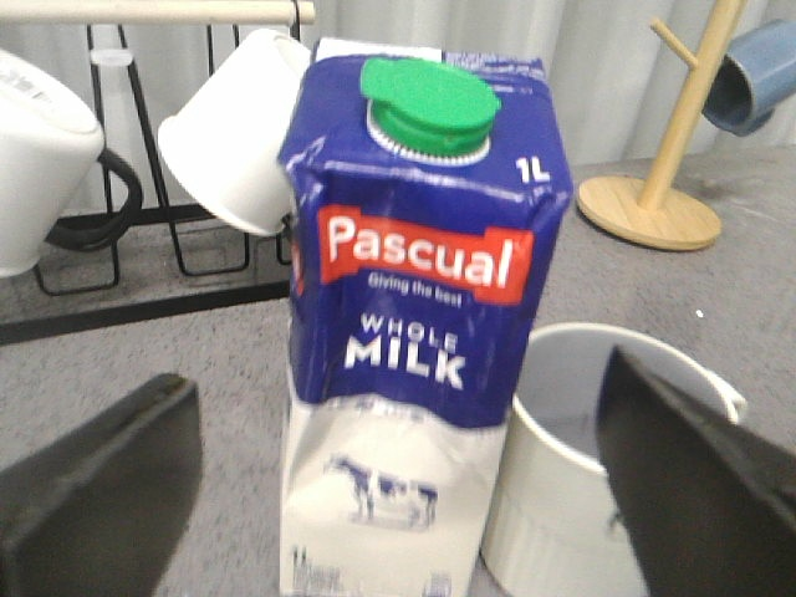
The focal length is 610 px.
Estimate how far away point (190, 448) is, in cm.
11.3
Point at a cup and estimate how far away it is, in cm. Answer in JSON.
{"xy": [219, 143], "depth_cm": 32.6}
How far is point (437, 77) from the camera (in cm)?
15.0
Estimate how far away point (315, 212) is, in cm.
14.4
